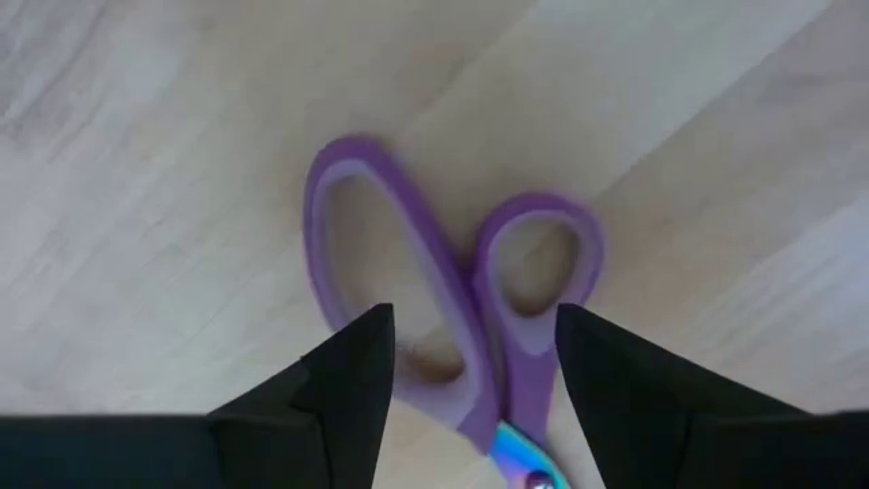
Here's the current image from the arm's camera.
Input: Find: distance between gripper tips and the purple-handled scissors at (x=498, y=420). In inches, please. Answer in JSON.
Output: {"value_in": 1.6}
